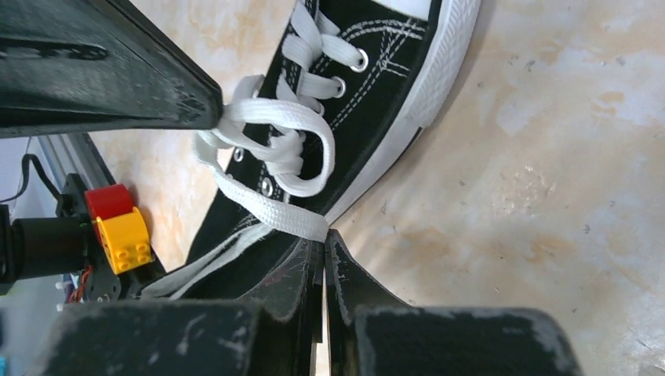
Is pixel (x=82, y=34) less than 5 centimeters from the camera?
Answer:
no
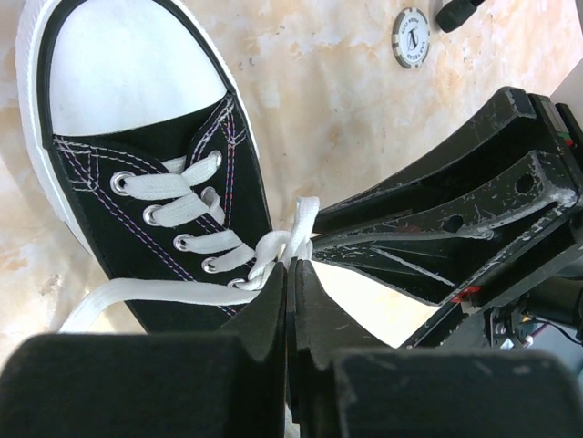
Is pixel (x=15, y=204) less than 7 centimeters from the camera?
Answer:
no
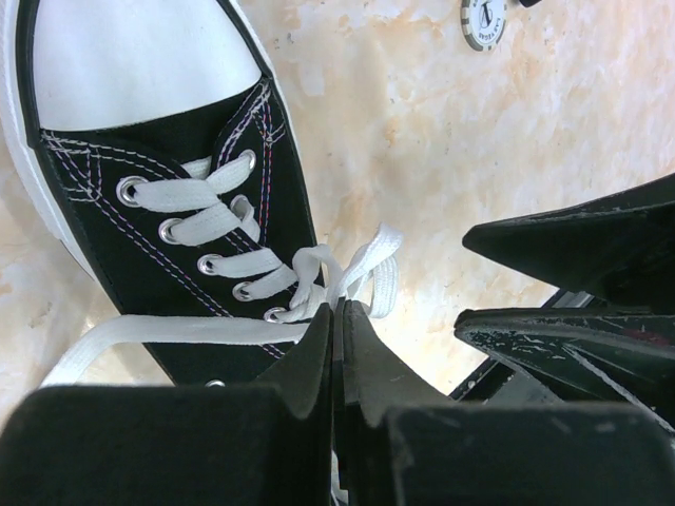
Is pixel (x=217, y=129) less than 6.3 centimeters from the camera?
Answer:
no
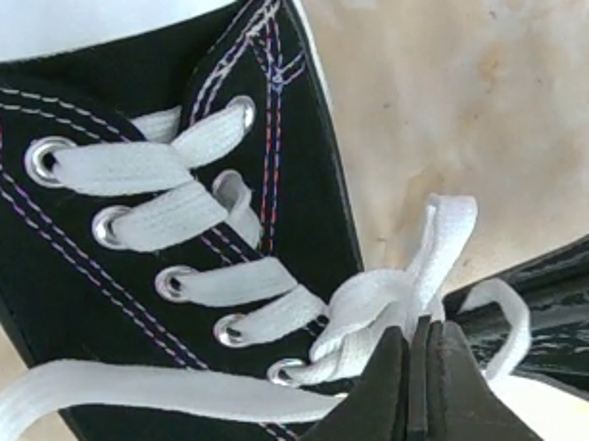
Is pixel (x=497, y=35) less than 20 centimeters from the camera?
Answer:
no
